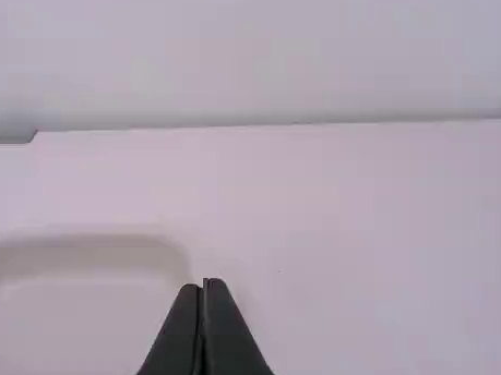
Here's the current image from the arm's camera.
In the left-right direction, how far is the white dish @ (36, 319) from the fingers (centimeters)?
12.3 cm left.
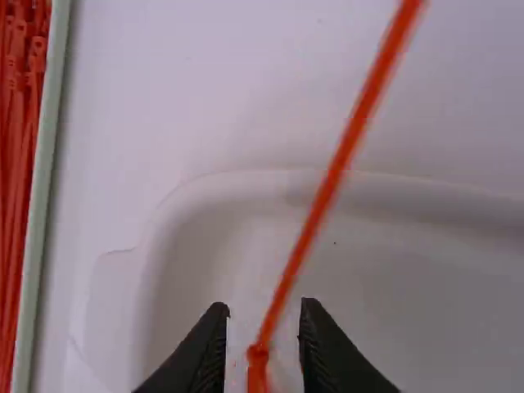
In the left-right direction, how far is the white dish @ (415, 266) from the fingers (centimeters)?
6.0 cm right.
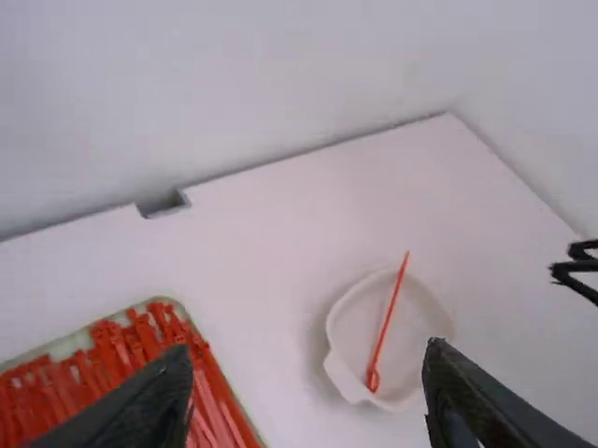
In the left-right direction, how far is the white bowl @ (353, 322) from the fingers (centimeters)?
6.1 cm right.
